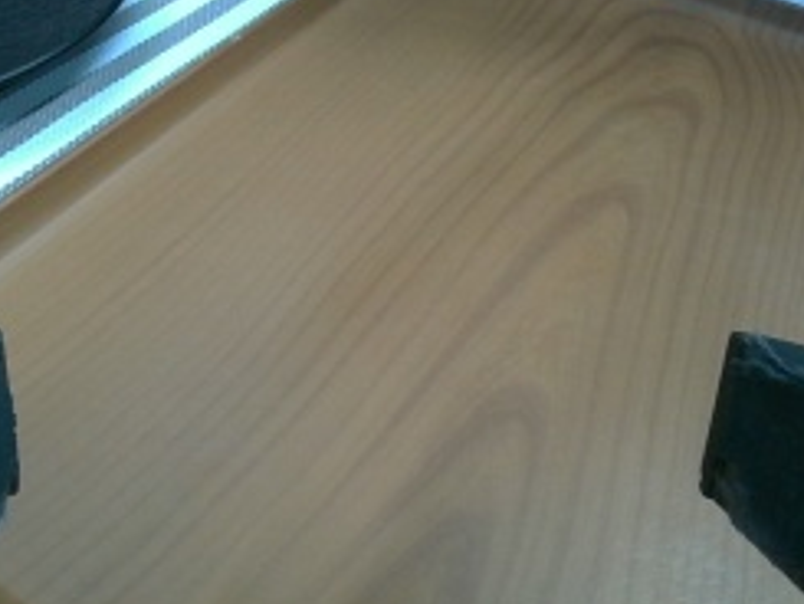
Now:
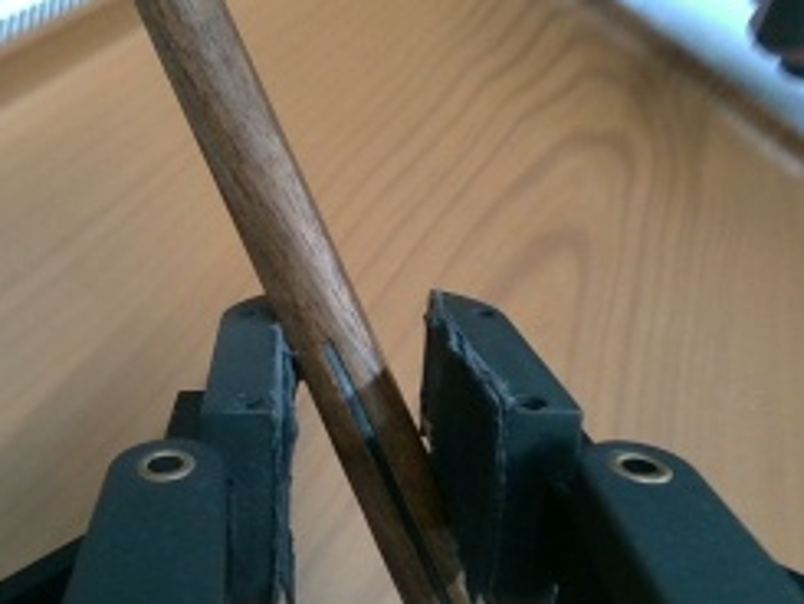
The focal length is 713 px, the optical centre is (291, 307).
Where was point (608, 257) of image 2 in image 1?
[663, 204]
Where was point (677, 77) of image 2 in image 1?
[758, 25]
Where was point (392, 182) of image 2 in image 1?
[432, 174]
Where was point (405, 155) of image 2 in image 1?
[446, 151]
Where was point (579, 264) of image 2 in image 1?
[628, 214]
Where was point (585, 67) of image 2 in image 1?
[644, 39]
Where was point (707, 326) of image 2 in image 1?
[784, 252]
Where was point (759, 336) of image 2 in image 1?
out of view
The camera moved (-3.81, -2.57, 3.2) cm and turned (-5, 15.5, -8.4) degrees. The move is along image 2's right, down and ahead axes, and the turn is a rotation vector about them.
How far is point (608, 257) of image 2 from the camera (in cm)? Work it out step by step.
In image 1: (663, 204)
Lens distortion: small
With the camera's turn undone = (663, 204) rotated by (5, -15.5, 8.4) degrees = (461, 190)
Parallax in x = 461 - 608 = -147 px
Pixels from centre = 461 - 291 = 170 px
Depth = (focal length × move right - pixels from centre × move ahead) / parallax = (713 × (-3.81) - 170 × 3.2) / (-147) = (-2716.53 - 544) / (-147) = -3260.53 / (-147) = 22.2 cm
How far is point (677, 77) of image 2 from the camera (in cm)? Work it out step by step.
In image 1: (758, 25)
Lens distortion: small
With the camera's turn undone = (758, 25) rotated by (5, -15.5, 8.4) degrees = (564, 45)
Parallax in x = 564 - 677 = -113 px
Pixels from centre = 564 - 291 = 273 px
Depth = (focal length × move right - pixels from centre × move ahead) / parallax = (713 × (-3.81) - 273 × 3.2) / (-113) = (-2716.53 - 873.6) / (-113) = -3590.13 / (-113) = 31.8 cm
